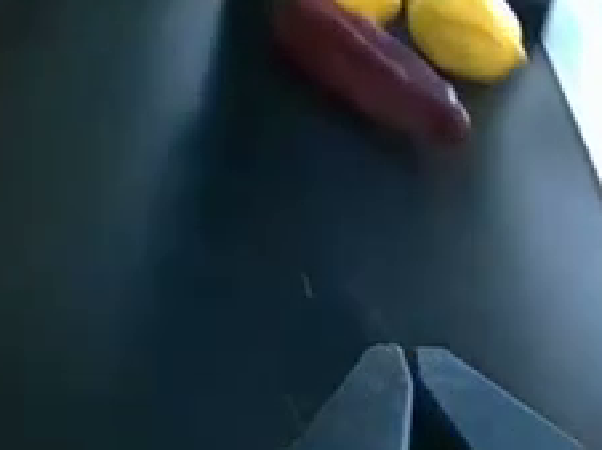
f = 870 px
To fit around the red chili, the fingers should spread 4.2 centimeters.
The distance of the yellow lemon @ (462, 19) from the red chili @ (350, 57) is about 8.8 centimeters.
